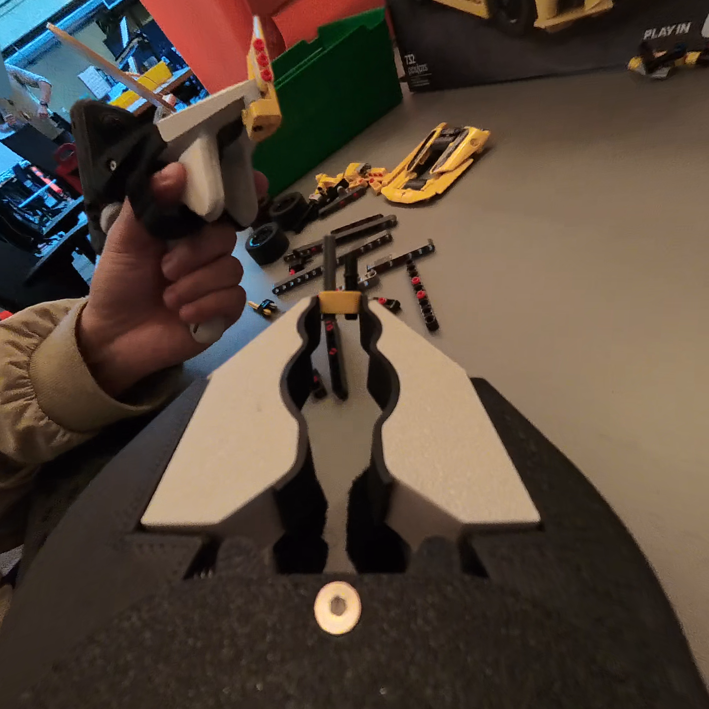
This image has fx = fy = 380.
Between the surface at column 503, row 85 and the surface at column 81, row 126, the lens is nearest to the surface at column 81, row 126.
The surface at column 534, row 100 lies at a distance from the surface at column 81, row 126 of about 38.7 centimeters.
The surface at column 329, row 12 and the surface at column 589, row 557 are 79.7 centimeters apart.
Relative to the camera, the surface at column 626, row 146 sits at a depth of 26.7 centimeters.
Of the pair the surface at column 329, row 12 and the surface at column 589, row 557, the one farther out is the surface at column 329, row 12.
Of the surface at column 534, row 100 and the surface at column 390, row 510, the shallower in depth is the surface at column 390, row 510.
